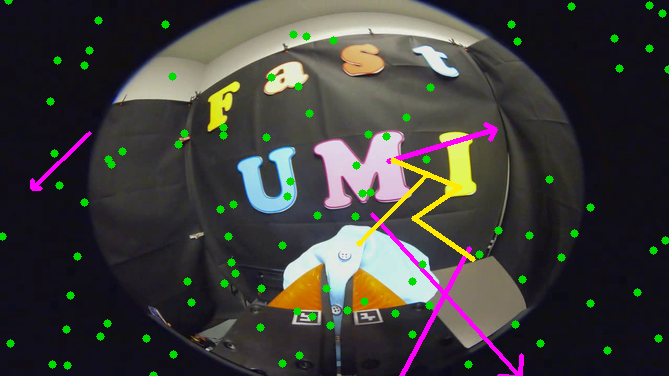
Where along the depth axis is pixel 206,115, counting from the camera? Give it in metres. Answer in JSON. {"answer_m": 0.762}
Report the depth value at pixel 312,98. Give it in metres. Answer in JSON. {"answer_m": 0.646}
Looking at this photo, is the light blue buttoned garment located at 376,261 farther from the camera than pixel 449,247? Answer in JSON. {"answer": false}
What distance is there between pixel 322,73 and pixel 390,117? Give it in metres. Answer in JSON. {"answer_m": 0.413}
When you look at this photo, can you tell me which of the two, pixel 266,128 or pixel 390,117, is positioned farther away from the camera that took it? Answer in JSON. {"answer": "pixel 266,128"}
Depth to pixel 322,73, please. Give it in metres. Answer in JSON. {"answer_m": 0.611}
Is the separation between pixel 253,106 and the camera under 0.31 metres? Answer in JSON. {"answer": false}
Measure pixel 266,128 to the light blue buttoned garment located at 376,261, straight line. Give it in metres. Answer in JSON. {"answer_m": 0.809}
